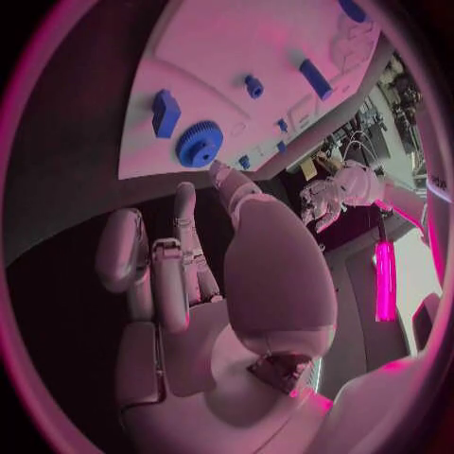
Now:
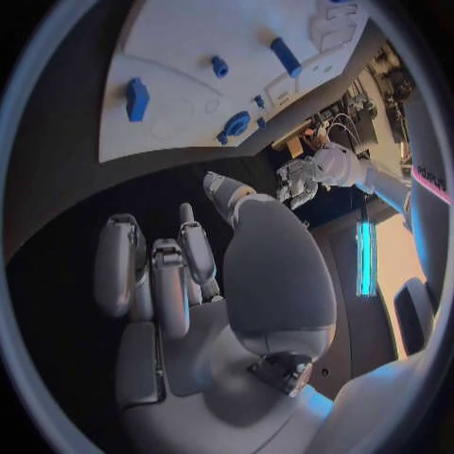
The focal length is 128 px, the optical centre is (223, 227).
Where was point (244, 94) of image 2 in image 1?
[270, 117]
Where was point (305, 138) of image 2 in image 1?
[319, 160]
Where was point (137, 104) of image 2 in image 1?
[166, 118]
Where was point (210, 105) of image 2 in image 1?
[236, 127]
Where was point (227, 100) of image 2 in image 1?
[253, 123]
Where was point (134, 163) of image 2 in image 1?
[155, 183]
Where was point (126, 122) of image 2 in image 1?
[151, 138]
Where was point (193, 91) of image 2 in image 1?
[222, 111]
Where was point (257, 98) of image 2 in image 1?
[281, 122]
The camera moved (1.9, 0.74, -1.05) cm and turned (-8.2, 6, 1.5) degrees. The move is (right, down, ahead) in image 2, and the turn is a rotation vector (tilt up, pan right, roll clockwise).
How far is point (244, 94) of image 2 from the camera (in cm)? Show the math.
In image 1: (270, 117)
Lens distortion: too large to triangulate
Estimated depth ≈ 16.2 cm
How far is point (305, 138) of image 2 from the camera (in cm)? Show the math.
In image 1: (319, 160)
Lens distortion: too large to triangulate
Estimated depth ≈ 151.1 cm
